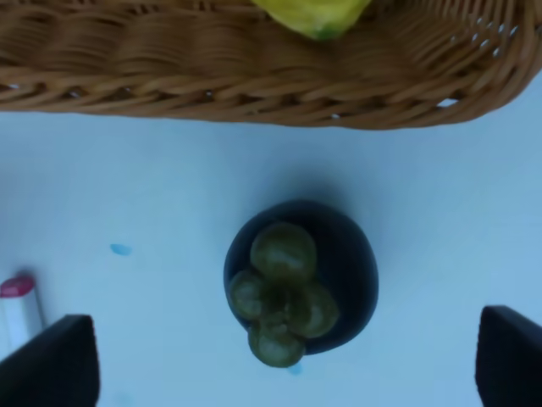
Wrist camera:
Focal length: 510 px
<question>Along the hand's own axes, what displacement gets it to the orange-tan basket near column 420, row 63?</question>
<answer>Right by 4.4 cm, up by 5.4 cm, forward by 7.1 cm.</answer>
